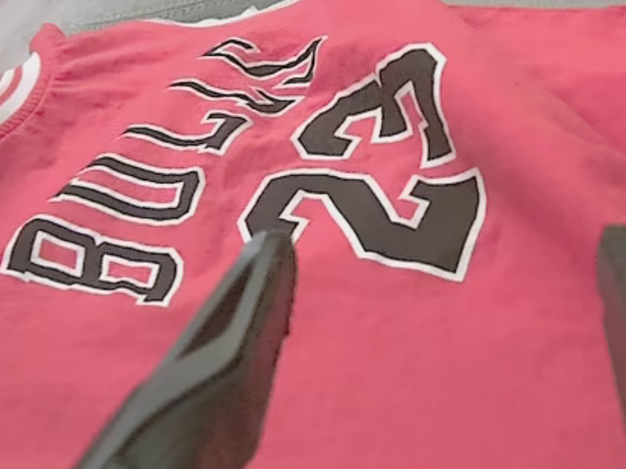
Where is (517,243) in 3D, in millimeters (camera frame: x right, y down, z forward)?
(57, 3, 206)

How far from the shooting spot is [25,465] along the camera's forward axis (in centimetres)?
19.4

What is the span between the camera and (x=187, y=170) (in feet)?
0.89

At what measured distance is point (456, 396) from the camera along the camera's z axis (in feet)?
0.59

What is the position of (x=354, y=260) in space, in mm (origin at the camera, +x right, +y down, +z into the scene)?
(12, 8, 221)

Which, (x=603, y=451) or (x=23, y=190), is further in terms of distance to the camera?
(x=23, y=190)

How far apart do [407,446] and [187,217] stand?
0.12 m

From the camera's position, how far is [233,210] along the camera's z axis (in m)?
0.25

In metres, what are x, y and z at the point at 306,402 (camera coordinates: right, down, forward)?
(-0.001, 0.042, 0.191)

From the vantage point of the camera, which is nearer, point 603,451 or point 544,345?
point 603,451

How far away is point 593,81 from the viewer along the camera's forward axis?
0.23 meters

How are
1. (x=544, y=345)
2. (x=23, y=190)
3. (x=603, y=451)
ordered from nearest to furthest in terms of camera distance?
1. (x=603, y=451)
2. (x=544, y=345)
3. (x=23, y=190)

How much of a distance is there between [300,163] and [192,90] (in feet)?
0.25

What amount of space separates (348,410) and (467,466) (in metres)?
0.03

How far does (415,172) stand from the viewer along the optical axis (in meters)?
0.24

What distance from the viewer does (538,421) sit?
0.17 metres

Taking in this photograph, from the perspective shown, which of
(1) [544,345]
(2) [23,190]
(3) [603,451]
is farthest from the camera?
(2) [23,190]

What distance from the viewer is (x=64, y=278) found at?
248mm

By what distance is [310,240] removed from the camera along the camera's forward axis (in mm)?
233

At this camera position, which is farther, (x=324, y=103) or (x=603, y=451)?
(x=324, y=103)

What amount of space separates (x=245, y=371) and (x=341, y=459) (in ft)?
0.31

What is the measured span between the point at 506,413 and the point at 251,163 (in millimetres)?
135

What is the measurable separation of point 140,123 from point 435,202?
0.429 feet
